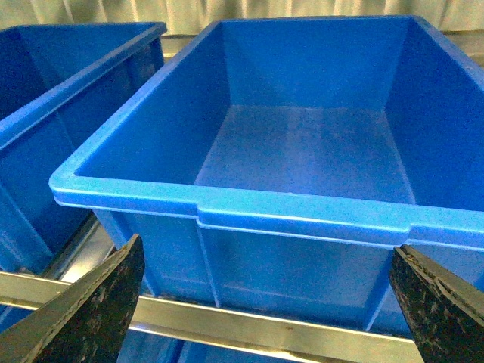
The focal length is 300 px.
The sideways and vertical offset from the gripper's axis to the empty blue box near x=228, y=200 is 16 millimeters to the left and 24 millimeters down.
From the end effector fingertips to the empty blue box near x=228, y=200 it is 75 millimeters.
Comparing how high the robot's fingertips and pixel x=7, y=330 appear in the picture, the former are higher.
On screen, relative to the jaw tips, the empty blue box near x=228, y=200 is higher.
